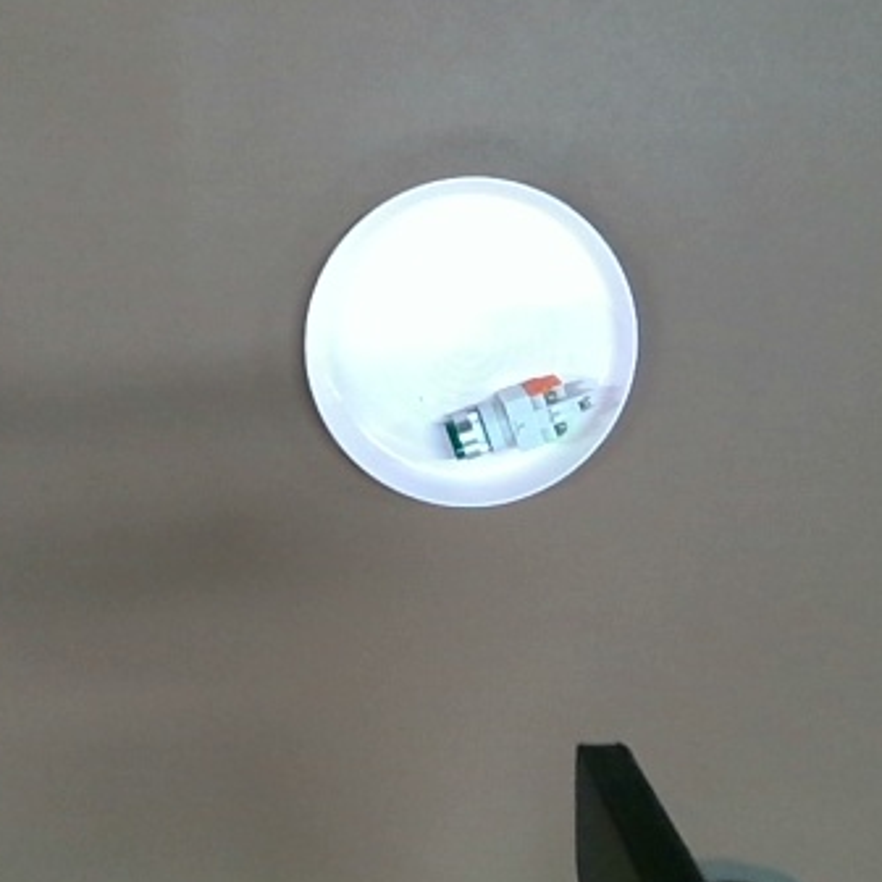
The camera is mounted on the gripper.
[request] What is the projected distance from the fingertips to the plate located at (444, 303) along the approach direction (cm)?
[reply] around 42.2 cm
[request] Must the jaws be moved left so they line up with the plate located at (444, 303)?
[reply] no
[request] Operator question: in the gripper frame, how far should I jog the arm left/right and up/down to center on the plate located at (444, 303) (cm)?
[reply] right by 7.2 cm / up by 6.3 cm
